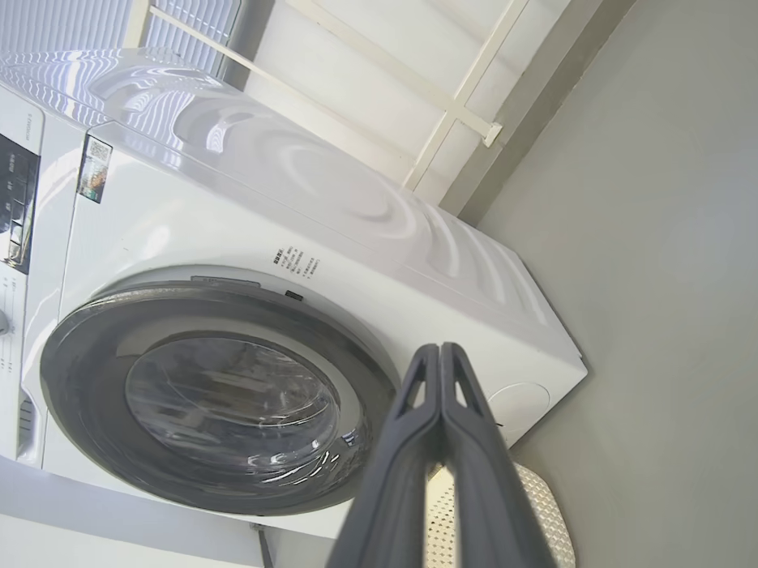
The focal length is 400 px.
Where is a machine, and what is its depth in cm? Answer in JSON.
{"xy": [250, 210], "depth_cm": 40.0}
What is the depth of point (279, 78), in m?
1.053
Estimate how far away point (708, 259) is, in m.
0.507
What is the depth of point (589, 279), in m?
0.695
